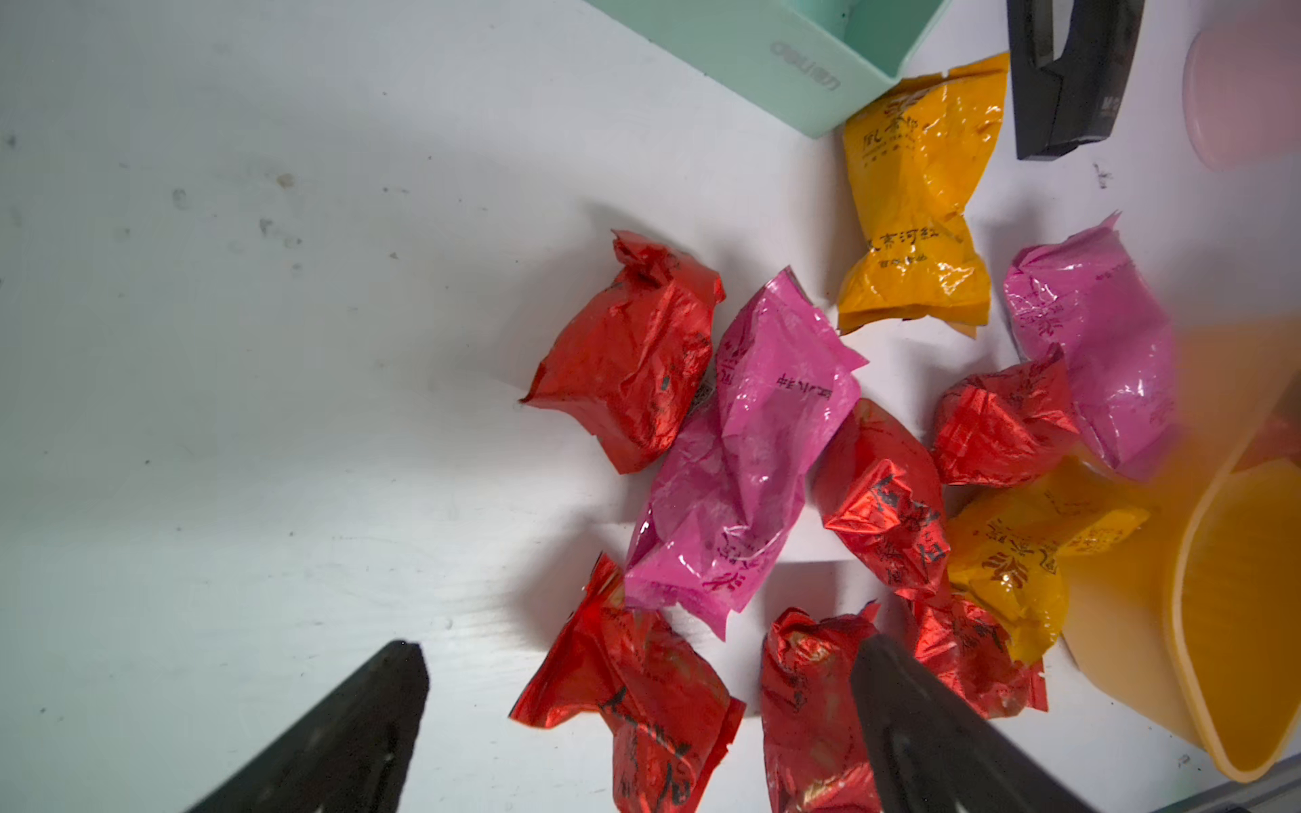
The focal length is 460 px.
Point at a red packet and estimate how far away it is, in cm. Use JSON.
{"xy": [621, 370], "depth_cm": 14.9}
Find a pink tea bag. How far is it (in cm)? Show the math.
Position in the image: (725, 503)
Edge pixels: (670, 605), (819, 310)
Size in the image = sqrt((819 - 670)^2 + (605 - 310)^2) = 330 px
Real size ≈ 11.3 cm
Distance from the camera = focal length * real size / size in the image = 460 * 11.3 / 330 = 15.8 cm
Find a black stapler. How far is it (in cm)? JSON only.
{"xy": [1068, 91], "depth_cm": 23.5}
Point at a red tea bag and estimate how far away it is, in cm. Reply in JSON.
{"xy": [1005, 419], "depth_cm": 20.1}
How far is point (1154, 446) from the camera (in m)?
0.217
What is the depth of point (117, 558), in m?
0.132
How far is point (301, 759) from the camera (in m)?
0.064
